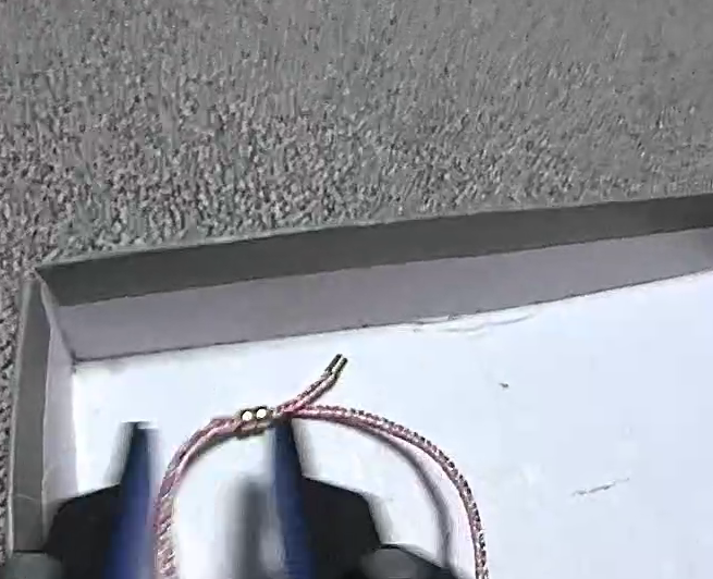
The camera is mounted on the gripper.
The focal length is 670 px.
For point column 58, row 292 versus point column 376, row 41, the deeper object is point column 376, row 41.
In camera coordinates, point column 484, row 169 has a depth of 22.1 cm.
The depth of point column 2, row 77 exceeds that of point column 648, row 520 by 4.0 cm.
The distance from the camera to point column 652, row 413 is 17.5 cm.
